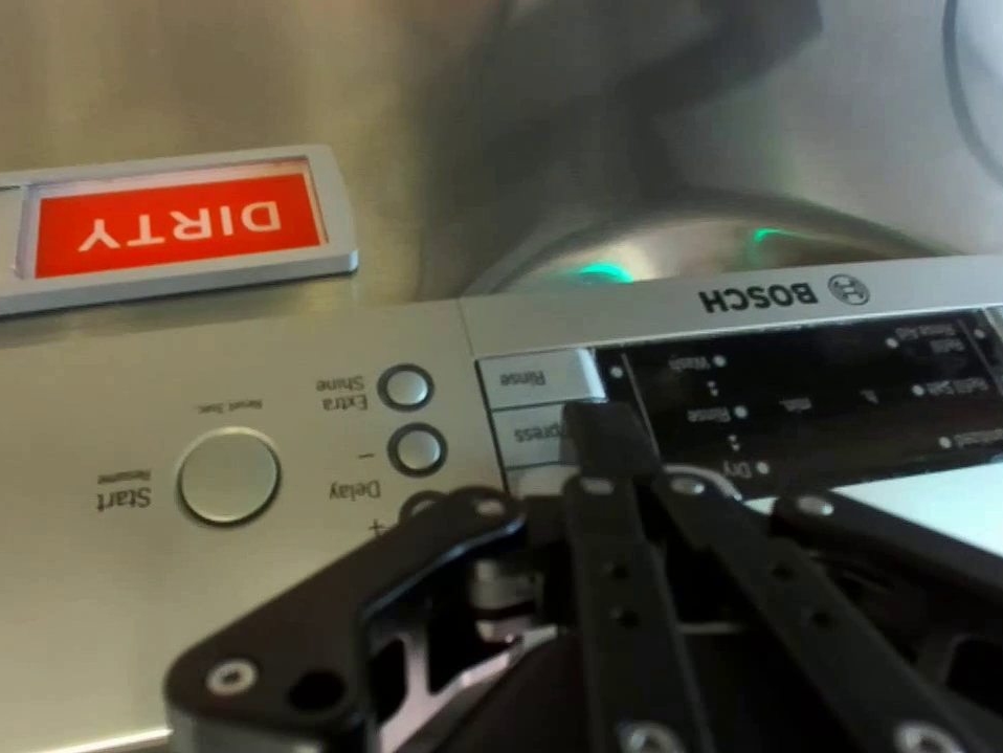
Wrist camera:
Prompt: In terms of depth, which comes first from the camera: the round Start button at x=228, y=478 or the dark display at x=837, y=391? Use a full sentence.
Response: Comparing the round Start button at x=228, y=478 and the dark display at x=837, y=391, the smaller distance from the camera belongs to the round Start button.

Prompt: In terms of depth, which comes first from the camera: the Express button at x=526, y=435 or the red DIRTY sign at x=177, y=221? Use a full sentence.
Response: Comparing the Express button at x=526, y=435 and the red DIRTY sign at x=177, y=221, the smaller distance from the camera belongs to the Express button.

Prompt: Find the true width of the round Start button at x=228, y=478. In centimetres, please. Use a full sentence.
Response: The span of the round Start button at x=228, y=478 from edge to edge is 2.1 cm.

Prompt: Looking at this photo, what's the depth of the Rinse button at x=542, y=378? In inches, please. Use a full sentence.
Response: Seen from the camera, the Rinse button at x=542, y=378 lies at a depth of 7.2 in.

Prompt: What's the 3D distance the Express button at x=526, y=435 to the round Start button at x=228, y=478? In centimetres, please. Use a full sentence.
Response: The straight-line distance between the Express button at x=526, y=435 and the round Start button at x=228, y=478 is 6.6 cm.

